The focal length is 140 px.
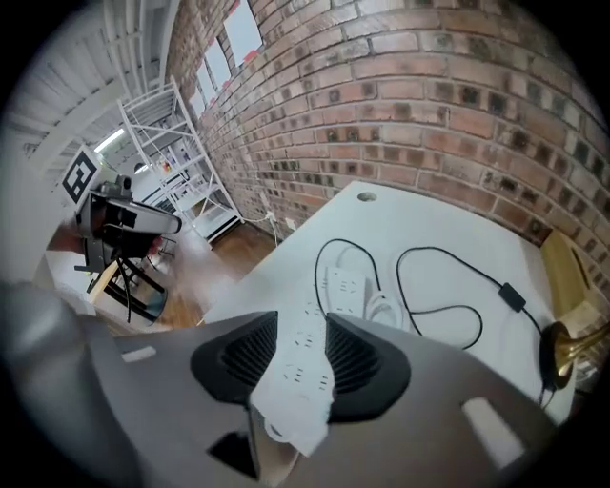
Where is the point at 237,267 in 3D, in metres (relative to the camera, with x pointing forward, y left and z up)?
(1.441, 0.708, -0.261)

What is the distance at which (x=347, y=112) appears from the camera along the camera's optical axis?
0.337 metres

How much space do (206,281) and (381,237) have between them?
5.739ft

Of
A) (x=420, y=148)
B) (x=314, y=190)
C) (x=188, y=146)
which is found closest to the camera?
(x=420, y=148)

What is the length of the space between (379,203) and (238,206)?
5.739 feet

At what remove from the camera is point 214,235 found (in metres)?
1.798

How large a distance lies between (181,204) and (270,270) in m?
2.016

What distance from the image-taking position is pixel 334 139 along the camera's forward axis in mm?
430

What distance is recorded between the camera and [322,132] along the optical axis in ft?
1.435

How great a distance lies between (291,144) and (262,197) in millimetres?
608

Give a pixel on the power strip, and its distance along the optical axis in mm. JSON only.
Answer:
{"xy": [303, 367], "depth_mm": 160}

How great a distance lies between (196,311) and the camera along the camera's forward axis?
1166 millimetres

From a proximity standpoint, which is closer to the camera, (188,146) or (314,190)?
(314,190)

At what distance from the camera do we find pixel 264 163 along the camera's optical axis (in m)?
0.779

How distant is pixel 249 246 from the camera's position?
161.6 cm

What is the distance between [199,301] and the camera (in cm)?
124.0

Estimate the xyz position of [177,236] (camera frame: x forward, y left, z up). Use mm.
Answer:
(2380, 2580, 121)

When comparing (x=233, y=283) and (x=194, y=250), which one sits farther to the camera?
(x=194, y=250)
